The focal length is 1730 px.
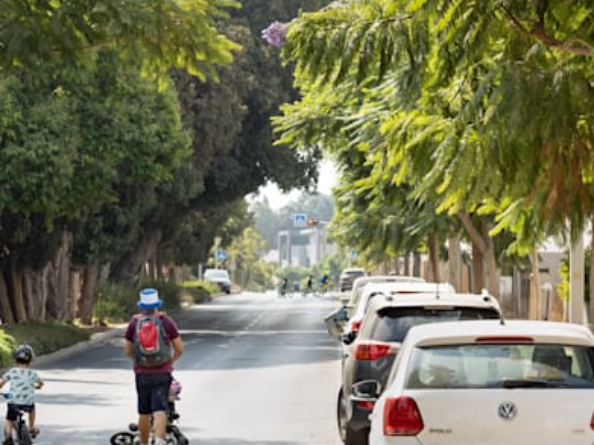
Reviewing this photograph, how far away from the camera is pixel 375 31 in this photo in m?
16.3

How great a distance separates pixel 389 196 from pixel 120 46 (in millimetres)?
11015

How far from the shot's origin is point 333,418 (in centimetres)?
2433

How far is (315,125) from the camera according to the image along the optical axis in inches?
1174

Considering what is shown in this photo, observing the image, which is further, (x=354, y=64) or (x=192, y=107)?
(x=192, y=107)

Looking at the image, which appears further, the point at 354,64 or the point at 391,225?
the point at 391,225

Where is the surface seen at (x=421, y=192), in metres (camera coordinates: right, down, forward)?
(1.38, -0.34, 19.19)

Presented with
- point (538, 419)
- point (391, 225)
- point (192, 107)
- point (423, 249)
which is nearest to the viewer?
point (538, 419)

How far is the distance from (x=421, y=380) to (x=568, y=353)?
1.02m

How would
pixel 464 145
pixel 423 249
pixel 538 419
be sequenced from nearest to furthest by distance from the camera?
pixel 538 419
pixel 464 145
pixel 423 249

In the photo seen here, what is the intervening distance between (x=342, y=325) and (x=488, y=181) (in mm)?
10274

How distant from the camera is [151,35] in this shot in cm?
2111

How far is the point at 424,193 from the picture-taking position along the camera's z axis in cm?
1926

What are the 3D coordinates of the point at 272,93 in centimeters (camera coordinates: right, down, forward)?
(-86, -458, 6147)

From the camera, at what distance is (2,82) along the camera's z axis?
139 ft

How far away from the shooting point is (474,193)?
52.5 ft

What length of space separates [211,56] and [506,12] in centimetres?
801

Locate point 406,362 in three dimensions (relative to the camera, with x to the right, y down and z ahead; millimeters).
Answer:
(747, 955, 11811)

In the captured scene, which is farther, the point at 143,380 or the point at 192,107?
the point at 192,107

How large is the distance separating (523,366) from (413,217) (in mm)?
25366

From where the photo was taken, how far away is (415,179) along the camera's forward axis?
1782 cm

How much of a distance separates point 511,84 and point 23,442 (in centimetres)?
681

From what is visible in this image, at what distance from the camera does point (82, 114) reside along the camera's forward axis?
46.8 m
